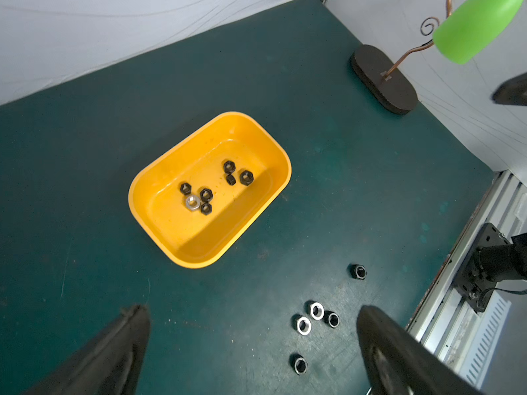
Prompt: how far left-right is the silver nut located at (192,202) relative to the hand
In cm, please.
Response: left by 10.4

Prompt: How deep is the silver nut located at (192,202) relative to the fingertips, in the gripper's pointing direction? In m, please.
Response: 0.273

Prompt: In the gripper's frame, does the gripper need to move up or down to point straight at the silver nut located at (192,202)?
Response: down

